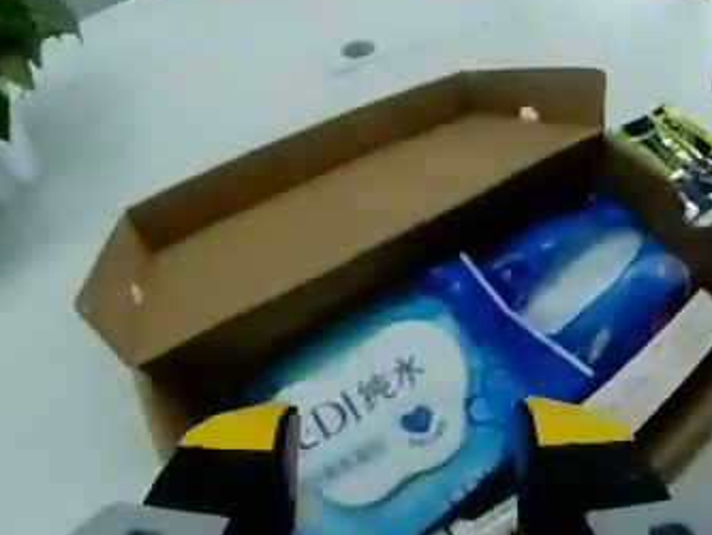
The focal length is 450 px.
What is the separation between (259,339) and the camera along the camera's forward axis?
8.48 inches

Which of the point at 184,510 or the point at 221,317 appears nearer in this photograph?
the point at 184,510

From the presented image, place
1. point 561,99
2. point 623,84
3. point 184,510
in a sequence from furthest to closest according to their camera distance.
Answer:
1. point 623,84
2. point 561,99
3. point 184,510

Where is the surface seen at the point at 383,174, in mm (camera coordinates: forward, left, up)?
(295, -18, 62)

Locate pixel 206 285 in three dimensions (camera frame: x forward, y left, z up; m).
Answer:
(0.237, 0.081, -0.011)

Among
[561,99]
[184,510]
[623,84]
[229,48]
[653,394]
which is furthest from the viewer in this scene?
[229,48]

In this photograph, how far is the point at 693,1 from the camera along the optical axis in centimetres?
51.5

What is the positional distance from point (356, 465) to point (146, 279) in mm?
175

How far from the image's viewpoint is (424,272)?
0.772 feet

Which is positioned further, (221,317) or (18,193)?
(18,193)

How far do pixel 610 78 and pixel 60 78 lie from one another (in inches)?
31.47

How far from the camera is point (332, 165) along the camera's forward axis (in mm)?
343

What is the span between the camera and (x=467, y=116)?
35.9cm

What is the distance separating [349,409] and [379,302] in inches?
2.28

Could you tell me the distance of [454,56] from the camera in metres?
0.450

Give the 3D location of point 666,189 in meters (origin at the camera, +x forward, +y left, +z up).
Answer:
(0.209, -0.175, 0.040)

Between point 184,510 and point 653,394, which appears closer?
point 184,510

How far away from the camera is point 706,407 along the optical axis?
14.4cm

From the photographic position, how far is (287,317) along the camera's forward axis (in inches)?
8.46

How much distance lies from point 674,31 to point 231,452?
70.3cm

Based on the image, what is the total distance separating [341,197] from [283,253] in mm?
65

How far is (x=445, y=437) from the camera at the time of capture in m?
0.199

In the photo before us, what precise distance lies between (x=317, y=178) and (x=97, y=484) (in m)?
0.279
